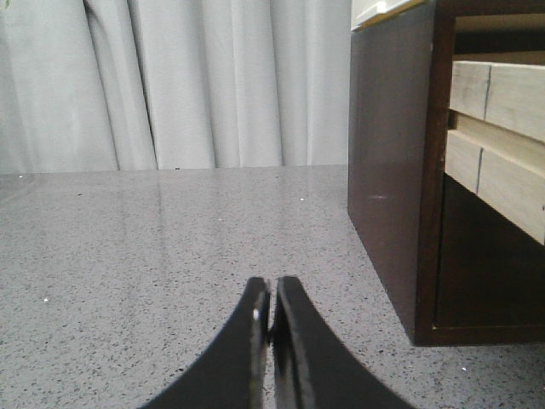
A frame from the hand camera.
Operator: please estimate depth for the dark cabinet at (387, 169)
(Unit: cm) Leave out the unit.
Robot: 31.7
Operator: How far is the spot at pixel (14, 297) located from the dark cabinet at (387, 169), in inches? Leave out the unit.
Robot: 12.7
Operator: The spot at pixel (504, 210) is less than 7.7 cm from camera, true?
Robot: Nope
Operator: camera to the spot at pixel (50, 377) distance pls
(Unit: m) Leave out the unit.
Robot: 0.261
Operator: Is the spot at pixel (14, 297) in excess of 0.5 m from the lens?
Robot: Nope
